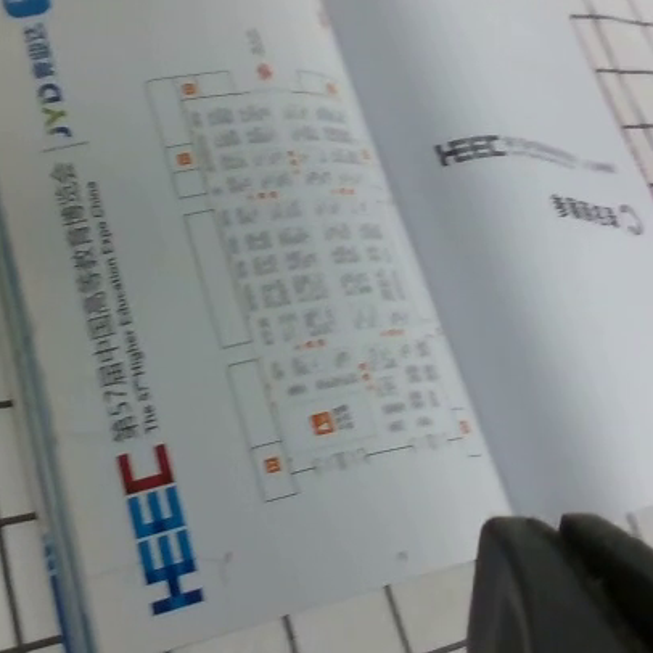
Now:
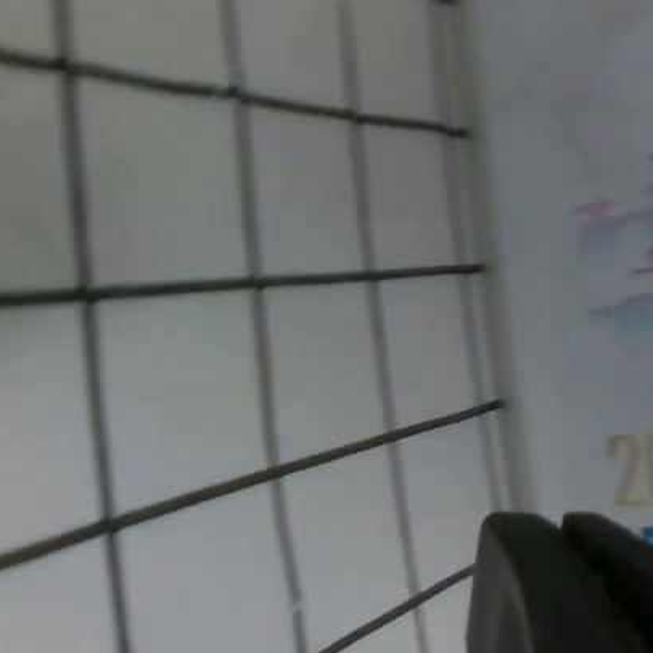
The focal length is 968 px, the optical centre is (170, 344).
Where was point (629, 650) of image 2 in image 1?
on the gripper
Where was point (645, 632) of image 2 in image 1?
on the gripper
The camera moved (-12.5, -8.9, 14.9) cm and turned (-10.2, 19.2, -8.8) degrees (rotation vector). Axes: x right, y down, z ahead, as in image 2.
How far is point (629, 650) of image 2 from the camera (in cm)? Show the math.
In image 1: it moves with the camera, so can't triangulate
Estimated depth ≈ 8.1 cm
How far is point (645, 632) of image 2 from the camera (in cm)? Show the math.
In image 1: it moves with the camera, so can't triangulate
Estimated depth ≈ 8.8 cm
